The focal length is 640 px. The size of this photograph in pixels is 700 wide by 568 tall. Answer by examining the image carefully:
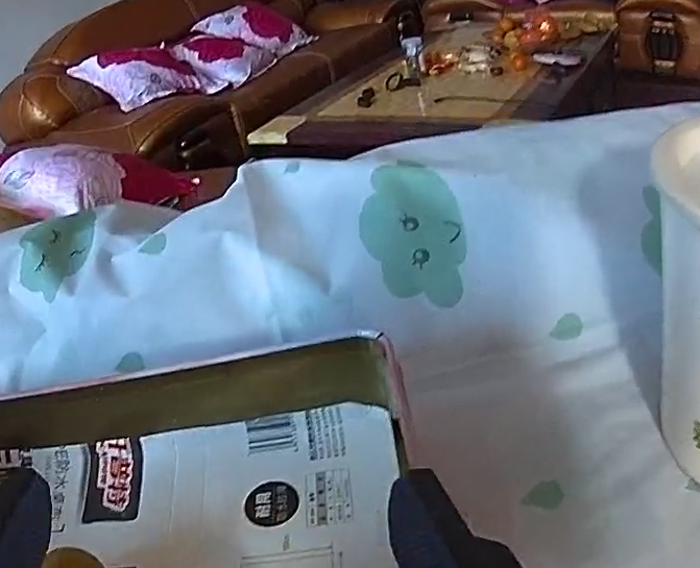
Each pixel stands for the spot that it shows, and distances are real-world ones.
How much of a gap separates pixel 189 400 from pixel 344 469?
0.060m

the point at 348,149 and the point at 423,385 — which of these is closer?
the point at 423,385

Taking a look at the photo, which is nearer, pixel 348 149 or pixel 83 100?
pixel 348 149

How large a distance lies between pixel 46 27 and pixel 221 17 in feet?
2.734

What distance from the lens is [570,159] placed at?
27.1 cm

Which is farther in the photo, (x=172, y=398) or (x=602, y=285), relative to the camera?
(x=602, y=285)

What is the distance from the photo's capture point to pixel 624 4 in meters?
2.711

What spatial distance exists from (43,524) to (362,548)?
11.4cm

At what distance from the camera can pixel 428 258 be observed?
0.876ft

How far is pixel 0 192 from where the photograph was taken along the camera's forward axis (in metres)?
1.274

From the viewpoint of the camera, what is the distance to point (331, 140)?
5.122 ft

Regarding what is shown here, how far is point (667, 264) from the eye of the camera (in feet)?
0.581

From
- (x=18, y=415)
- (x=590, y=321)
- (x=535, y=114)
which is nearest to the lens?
(x=18, y=415)

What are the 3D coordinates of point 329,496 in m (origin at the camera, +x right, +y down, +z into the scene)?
(-0.005, 0.071, 0.207)

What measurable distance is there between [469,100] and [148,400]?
59.35 inches

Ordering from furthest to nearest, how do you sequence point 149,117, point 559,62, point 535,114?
point 149,117, point 559,62, point 535,114

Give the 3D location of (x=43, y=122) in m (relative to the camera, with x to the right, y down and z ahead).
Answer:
(-1.167, -0.649, 2.237)

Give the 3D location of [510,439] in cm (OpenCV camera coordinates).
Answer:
(5.8, 5.3, 21.6)

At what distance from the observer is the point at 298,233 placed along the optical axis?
0.904 feet

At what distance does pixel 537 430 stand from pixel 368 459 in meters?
0.061

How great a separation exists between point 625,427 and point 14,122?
2.656 meters

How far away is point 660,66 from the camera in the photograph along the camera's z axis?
273.9 centimetres

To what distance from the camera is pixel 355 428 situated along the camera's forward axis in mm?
226
